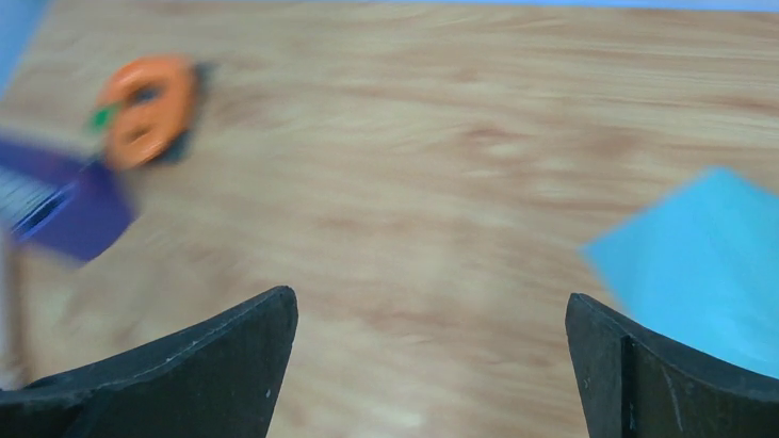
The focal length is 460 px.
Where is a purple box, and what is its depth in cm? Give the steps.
Pixel: (64, 206)
Opposite edges: (45, 246), (73, 155)
Size in the image = sqrt((73 - 45)^2 + (246 - 155)^2) = 95 px
Real size ≈ 10.6 cm
Depth = focal length * real size / size in the image = 460 * 10.6 / 95 = 51.3 cm
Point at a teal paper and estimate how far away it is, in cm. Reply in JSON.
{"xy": [732, 272], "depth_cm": 34.0}
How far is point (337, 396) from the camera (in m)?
0.40
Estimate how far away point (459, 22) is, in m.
0.48
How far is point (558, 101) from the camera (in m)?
0.42
